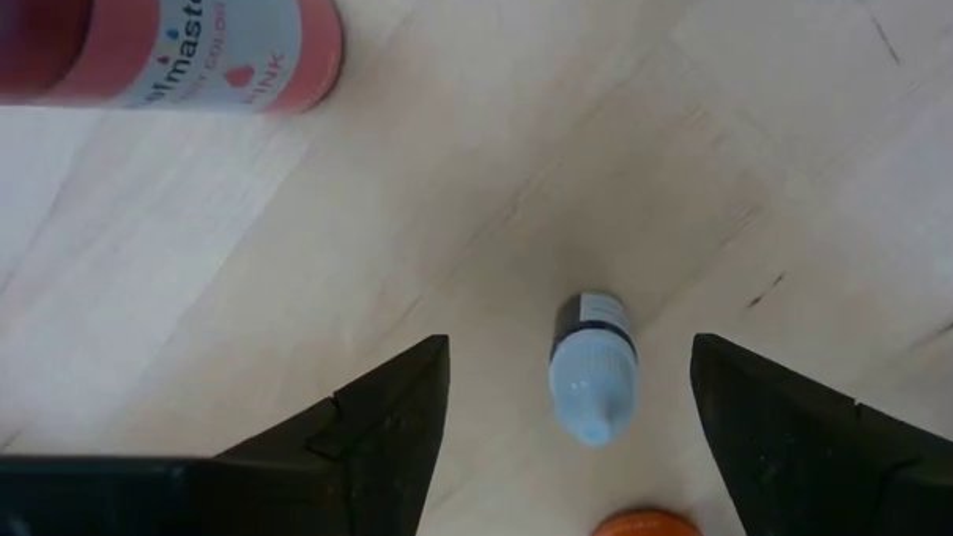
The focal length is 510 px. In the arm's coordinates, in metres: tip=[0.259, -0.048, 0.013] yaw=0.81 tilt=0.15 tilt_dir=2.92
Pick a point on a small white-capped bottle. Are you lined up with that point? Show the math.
Small white-capped bottle: at (594, 366)
Spot straight below the gripper: (555, 357)
Gap right in the image ≈ 0.007 m
Gap up in the image ≈ 0.001 m
Image right, in the arm's axes = (cos(yaw), sin(yaw)) = (cos(0.81), sin(0.81)) = (0.689, 0.724)
Image up, in the arm's axes = (-sin(yaw), cos(yaw)) = (-0.724, 0.689)
Move = gap right × image right + gap up × image up = 0.007 × (0.689, 0.724) + 0.001 × (-0.724, 0.689) = (0.004, 0.006) m
Target = tip + move = (0.259, -0.048) + (0.004, 0.006) = (0.263, -0.042) m
Length of the move = √(0.004² + 0.006²) = 0.007 m
Lined up (within 0.02 m)? 0.007 < 0.02, so yes
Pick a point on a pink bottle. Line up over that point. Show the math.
Pink bottle: at (174, 43)
Spot straight below the gripper: (555, 357)
Gap right in the image ≈ -0.056 m
Gap up in the image ≈ 0.059 m
Image right, in the arm's axes = (cos(yaw), sin(yaw)) = (cos(0.81), sin(0.81)) = (0.689, 0.724)
Image up, in the arm's axes = (-sin(yaw), cos(yaw)) = (-0.724, 0.689)
Move = gap right × image right + gap up × image up = -0.056 × (0.689, 0.724) + 0.059 × (-0.724, 0.689) = (-0.081, 0.000) m
Target = tip + move = (0.259, -0.048) + (-0.081, 0.000) = (0.178, -0.048) m
Length of the move = √((-0.081)² + 0.000²) = 0.081 m
Lined up already (within 0.02 m)? 0.081 ≥ 0.02, so no
